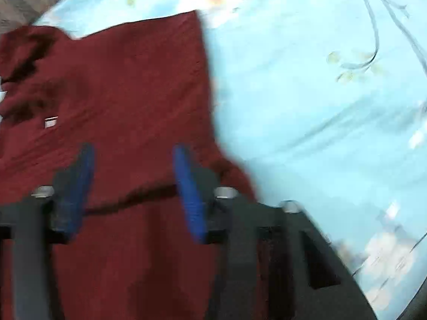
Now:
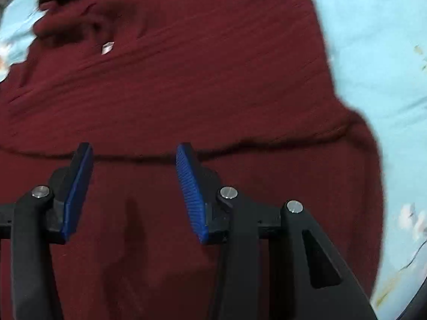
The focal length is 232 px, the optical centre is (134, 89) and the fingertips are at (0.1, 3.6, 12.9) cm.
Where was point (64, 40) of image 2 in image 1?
[21, 117]
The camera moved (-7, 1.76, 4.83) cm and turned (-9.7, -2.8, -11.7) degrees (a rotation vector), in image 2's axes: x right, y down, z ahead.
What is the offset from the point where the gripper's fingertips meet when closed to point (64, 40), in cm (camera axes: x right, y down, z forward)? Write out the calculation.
Match in image 1: (21, 117)
Lens distortion: too large to triangulate
Depth ≈ 31.6 cm
Right of the camera ≈ -9.9 cm
Down from the camera ≈ -7.0 cm
From the fingertips = (right, down, depth) - fingertips = (-9.9, -7.0, 31.6) - (0.1, 3.6, 12.9) = (-10.0, -10.6, 18.7) cm
Would closing now pinch that exact spot? no
